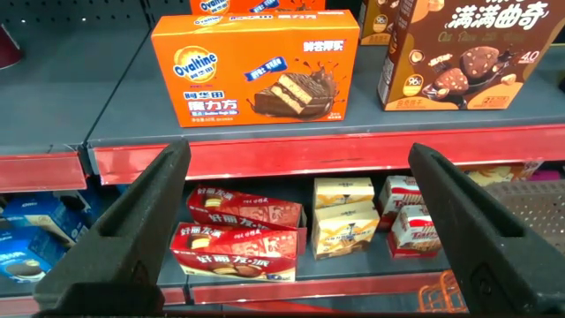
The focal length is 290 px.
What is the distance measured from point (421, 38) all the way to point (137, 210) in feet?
0.895

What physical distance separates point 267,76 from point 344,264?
0.497 m

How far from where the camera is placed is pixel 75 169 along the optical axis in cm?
30.1

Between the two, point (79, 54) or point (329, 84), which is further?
point (79, 54)

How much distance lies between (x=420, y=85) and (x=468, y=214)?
0.806 ft

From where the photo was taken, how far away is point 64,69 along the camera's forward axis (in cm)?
39.1

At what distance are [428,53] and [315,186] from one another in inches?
14.57

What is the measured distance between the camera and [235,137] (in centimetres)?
29.0

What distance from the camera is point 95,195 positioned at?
0.724 m

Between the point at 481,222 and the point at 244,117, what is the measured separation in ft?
0.778

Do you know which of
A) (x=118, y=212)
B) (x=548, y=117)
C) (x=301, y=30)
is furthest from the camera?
(x=548, y=117)

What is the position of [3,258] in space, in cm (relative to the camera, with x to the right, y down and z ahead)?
(-53.0, 18.8, 54.2)

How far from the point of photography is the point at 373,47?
0.396 meters

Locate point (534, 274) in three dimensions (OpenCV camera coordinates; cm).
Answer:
(5.8, 2.7, 6.6)

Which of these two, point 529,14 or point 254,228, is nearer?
point 529,14

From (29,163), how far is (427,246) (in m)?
0.670

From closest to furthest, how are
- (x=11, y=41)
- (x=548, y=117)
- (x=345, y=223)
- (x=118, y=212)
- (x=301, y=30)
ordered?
(x=118, y=212) → (x=301, y=30) → (x=548, y=117) → (x=11, y=41) → (x=345, y=223)

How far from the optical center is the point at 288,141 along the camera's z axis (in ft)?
0.948

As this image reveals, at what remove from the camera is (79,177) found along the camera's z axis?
1.013 feet

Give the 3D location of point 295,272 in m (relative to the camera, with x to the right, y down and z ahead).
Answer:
(0.027, 0.235, 0.595)

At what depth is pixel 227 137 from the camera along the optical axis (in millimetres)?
290

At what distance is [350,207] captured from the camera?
578mm
